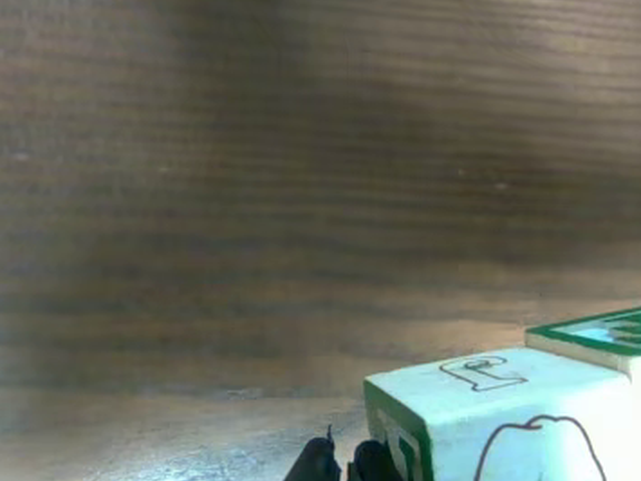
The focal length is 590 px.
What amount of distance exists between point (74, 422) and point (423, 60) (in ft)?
0.41

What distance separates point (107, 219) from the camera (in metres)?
0.14

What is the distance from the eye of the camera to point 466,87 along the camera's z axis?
0.16 metres

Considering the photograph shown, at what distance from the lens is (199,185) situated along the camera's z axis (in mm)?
144

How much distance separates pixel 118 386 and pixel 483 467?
9.2cm

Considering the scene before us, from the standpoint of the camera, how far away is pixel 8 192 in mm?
134

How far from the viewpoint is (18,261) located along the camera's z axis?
133mm

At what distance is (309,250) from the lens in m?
0.15

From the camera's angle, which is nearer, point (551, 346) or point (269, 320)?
point (551, 346)

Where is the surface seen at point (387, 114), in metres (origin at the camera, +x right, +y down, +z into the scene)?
(0.018, -0.033, 0.157)

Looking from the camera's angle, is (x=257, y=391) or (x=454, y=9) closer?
(x=257, y=391)

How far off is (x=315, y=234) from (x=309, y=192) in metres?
0.01

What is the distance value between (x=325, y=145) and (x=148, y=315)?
60 mm

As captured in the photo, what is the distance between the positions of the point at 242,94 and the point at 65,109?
0.134 feet

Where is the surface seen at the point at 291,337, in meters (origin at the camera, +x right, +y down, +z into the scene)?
(-0.007, 0.024, 0.146)

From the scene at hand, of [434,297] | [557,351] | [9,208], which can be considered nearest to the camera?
[557,351]

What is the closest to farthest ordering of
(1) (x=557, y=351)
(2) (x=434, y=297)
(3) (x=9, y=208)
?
(1) (x=557, y=351) → (3) (x=9, y=208) → (2) (x=434, y=297)

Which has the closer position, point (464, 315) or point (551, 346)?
point (551, 346)

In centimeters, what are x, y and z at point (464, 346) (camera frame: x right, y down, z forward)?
(3.9, 2.9, 15.7)

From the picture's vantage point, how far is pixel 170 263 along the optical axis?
141 mm

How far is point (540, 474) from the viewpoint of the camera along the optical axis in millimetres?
74

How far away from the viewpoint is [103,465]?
0.438 ft

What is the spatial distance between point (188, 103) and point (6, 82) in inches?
1.57
